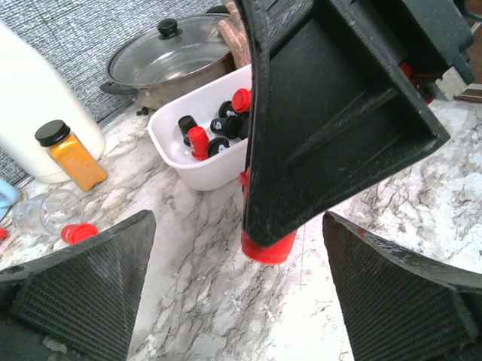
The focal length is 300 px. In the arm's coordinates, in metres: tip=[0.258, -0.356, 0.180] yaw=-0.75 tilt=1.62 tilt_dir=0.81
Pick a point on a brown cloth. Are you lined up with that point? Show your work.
Brown cloth: pixel (231, 28)
Going straight down, the gripper lands at: (271, 324)
Error right in the picture ~ -0.021 m
Error up in the picture ~ 0.436 m
Picture right, in the arm's axes = (cos(yaw), sin(yaw)) = (cos(-0.75), sin(-0.75)) = (0.732, -0.682)
Picture up, in the arm's axes = (-sin(yaw), cos(yaw)) = (0.682, 0.732)
Move = error right * picture right + error up * picture up = -0.021 * (0.732, -0.682) + 0.436 * (0.682, 0.732) = (0.282, 0.333) m
Goal = tip + move = (0.258, -0.356) + (0.282, 0.333) = (0.540, -0.023) m
Length of the move = sqrt(0.282**2 + 0.333**2) = 0.436 m
Lined up (within 0.02 m)? 0.436 >= 0.02, so no
